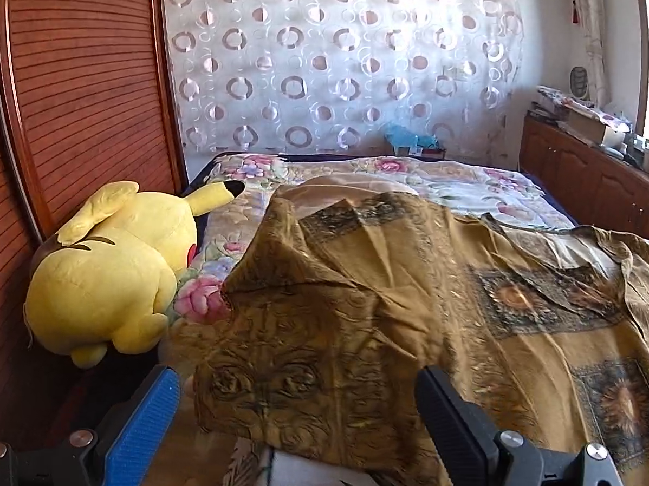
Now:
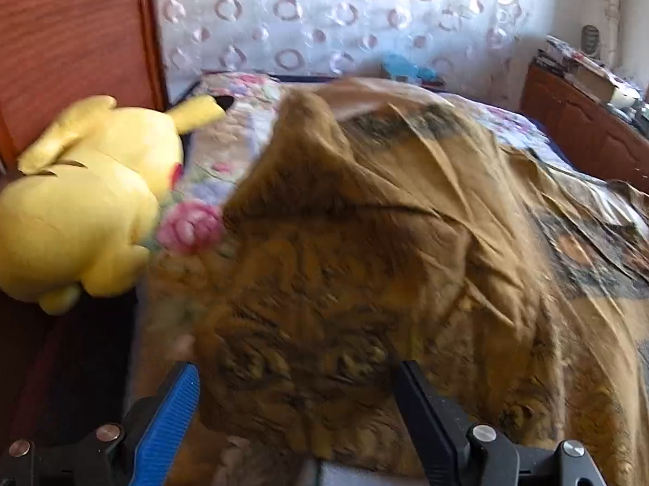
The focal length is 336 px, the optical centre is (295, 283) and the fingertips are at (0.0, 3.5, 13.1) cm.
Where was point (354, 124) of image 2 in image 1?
[317, 219]
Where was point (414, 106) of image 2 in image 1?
[369, 198]
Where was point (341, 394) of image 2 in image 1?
[287, 404]
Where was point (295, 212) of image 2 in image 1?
[264, 288]
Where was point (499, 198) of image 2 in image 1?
[423, 266]
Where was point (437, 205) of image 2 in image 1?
[363, 277]
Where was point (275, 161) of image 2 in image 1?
[253, 252]
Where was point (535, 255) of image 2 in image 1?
[467, 307]
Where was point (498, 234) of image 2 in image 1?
[413, 293]
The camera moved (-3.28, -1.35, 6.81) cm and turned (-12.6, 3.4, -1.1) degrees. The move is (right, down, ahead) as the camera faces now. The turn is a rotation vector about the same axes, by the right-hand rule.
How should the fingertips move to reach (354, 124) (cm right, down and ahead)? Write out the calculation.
Match in image 1: (317, 219)
Lens distortion: too large to triangulate
Estimated depth ≈ 18.7 cm
Right of the camera ≈ 3.6 cm
Down from the camera ≈ -9.7 cm
From the fingertips = (right, down, depth) - fingertips = (3.6, -9.7, 18.7) - (0.0, 3.5, 13.1) = (3.6, -13.2, 5.6) cm
Between the fingers? no
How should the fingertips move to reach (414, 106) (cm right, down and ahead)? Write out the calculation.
Match in image 1: (369, 198)
Lens distortion: too large to triangulate
Estimated depth ≈ 20.2 cm
Right of the camera ≈ 8.4 cm
Down from the camera ≈ -12.5 cm
From the fingertips = (right, down, depth) - fingertips = (8.4, -12.5, 20.2) - (0.0, 3.5, 13.1) = (8.4, -16.0, 7.1) cm
Between the fingers? no
